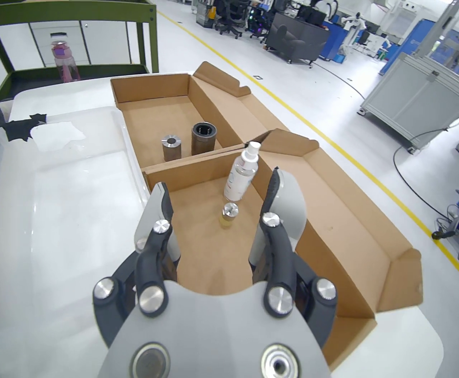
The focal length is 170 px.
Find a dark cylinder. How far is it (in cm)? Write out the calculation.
Pixel: (203, 131)
Endpoints: (191, 138), (215, 138)
Apparent size = 215 − 191 = 24 px
Real size ≈ 4.8 cm
Depth = focal length × real size / apparent size = 170 × 4.8 / 24 = 34.0 cm
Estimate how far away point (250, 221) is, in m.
0.325
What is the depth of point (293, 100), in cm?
218.4
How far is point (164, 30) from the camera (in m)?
2.909
